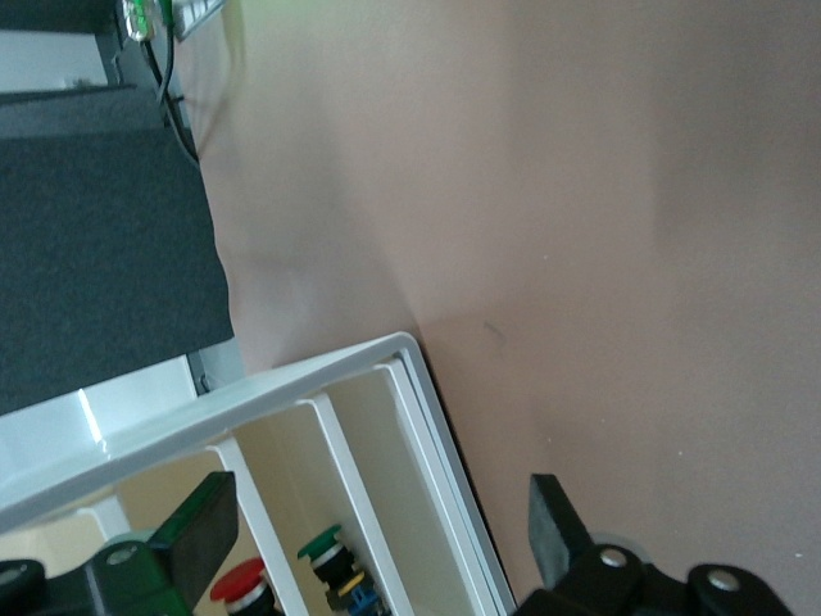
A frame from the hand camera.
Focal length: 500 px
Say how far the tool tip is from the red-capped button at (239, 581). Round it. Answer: 9 inches
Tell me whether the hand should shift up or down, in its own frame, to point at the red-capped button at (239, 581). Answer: down
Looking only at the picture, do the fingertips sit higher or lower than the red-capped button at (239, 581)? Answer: higher
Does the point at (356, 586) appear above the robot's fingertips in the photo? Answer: no
